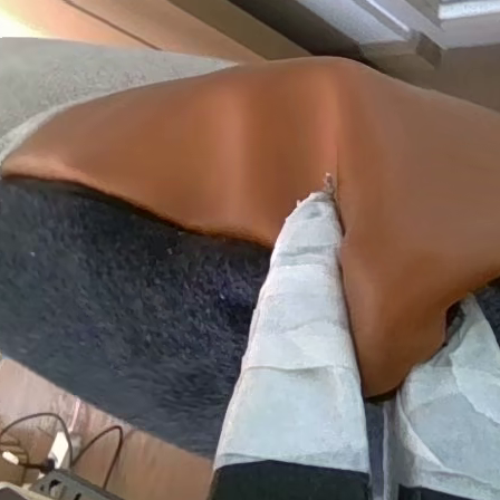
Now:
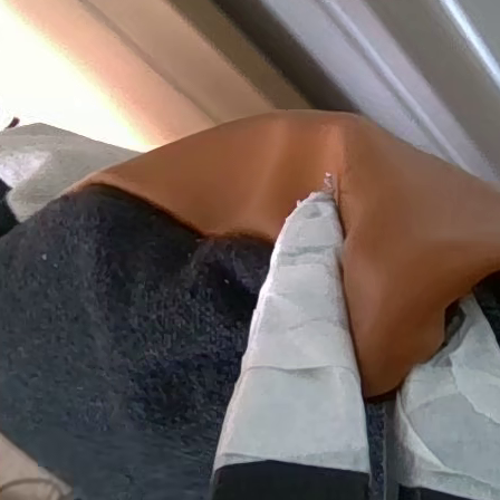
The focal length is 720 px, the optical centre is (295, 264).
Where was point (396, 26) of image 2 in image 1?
out of view
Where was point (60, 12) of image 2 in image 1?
out of view
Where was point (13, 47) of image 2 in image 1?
out of view
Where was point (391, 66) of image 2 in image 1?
out of view
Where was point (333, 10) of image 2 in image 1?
out of view
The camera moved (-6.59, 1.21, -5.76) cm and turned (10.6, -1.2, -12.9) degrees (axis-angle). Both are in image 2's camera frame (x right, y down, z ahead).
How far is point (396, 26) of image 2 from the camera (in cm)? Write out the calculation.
Same point in image 1: out of view, so can't triangulate
Depth by eye ~ 89.9 cm
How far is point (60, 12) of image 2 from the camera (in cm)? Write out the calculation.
Same point in image 1: out of view, so can't triangulate
Depth by eye ~ 97.2 cm
